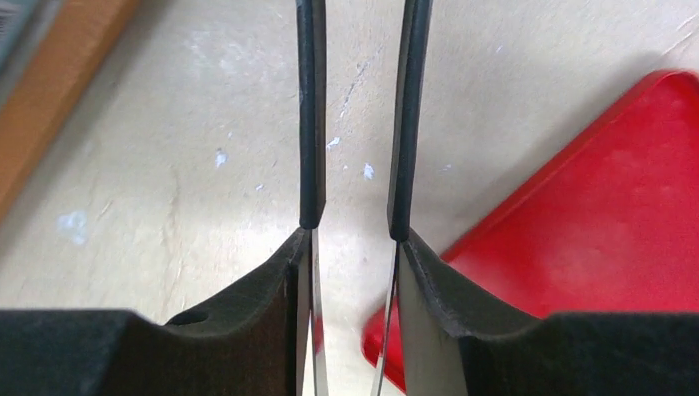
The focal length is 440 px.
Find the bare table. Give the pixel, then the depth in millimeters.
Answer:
(177, 144), 208 millimeters

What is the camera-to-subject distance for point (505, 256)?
21.4cm

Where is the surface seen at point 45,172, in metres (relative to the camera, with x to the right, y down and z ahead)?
(-0.148, -0.012, 0.213)

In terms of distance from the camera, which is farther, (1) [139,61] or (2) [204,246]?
(2) [204,246]

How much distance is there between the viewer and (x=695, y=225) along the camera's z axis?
20.7cm

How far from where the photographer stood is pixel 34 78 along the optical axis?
17.9 cm

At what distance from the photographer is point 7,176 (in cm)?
19.0

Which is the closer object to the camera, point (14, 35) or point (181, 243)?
point (14, 35)

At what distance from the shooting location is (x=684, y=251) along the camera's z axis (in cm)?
21.1

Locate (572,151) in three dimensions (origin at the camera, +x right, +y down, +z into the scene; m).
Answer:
(0.103, -0.021, 0.197)

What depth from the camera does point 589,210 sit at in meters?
0.21

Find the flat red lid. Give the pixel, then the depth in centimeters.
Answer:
[627,214], 20.6 centimeters

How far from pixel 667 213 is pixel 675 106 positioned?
0.05 m

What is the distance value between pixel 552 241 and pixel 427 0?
0.459 feet

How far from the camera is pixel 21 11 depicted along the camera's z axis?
0.560 ft

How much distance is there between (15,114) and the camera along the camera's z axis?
183 millimetres

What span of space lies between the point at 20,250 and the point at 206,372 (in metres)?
0.23

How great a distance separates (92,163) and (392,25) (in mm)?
157
